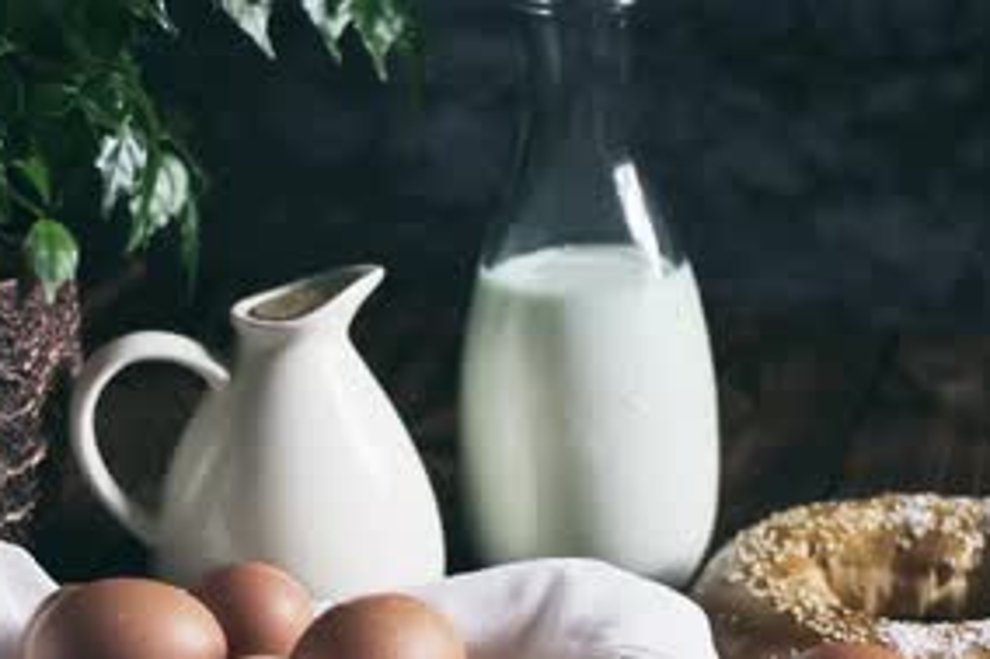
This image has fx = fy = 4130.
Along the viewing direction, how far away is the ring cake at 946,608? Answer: I'd say 137.0 centimetres.
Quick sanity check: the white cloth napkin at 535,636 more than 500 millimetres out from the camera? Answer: Yes.
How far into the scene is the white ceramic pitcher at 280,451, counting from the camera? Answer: 131.6 centimetres, roughly.
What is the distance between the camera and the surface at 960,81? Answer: The depth is 179.9 centimetres.
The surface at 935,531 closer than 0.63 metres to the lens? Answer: No.
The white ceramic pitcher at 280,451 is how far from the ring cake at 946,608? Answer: Estimated: 23.2 centimetres.
